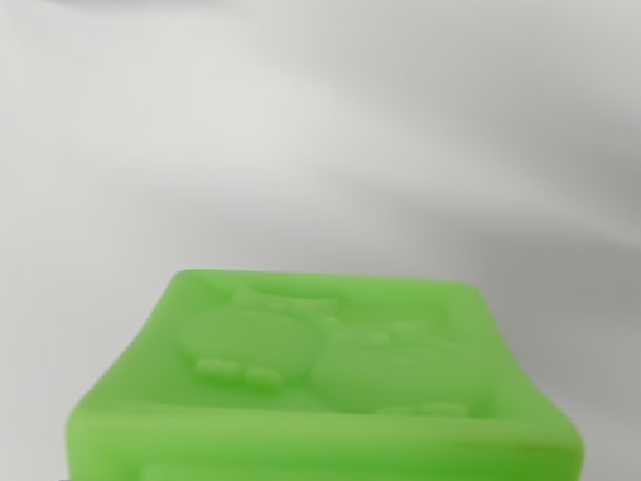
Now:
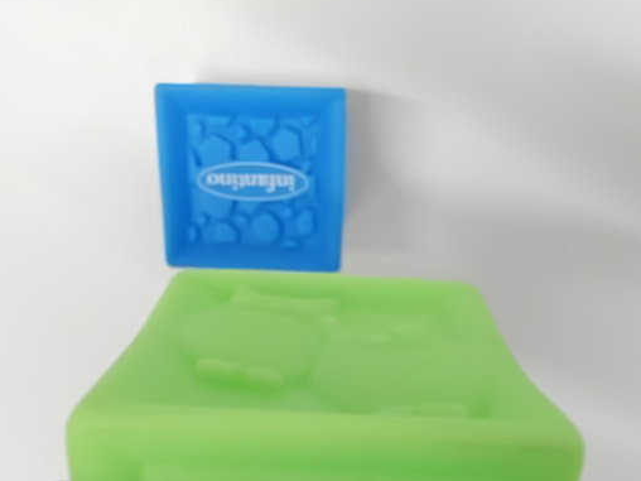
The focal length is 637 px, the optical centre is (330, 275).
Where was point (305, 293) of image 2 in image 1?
moved
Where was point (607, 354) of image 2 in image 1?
[457, 134]
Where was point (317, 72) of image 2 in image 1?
out of view
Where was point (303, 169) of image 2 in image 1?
out of view
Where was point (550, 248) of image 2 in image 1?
[387, 6]
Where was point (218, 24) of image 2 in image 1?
out of view
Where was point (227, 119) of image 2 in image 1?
out of view
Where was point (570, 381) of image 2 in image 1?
[420, 168]
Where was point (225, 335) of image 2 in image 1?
moved
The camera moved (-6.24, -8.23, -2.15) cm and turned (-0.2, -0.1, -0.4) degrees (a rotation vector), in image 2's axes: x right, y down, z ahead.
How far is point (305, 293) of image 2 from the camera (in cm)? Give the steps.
Match in image 1: it moved, so can't triangulate
Estimated depth ≈ 8.5 cm
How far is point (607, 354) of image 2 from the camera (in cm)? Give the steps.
Match in image 1: (457, 134)
Lens distortion: small
With the camera's turn undone = (457, 134) rotated by (0.2, 0.1, 0.4) degrees = (459, 133)
Parallax in y = 133 - 354 = -221 px
Pixels from centre = 133 - 275 = -142 px
Depth = (focal length * move down - pixels from centre * move ahead) / parallax = (637 * (-8.23) - (-142) * (-2.15)) / (-221) = (-5242.51 - 305.3) / (-221) = -5547.81 / (-221) = 25.1 cm
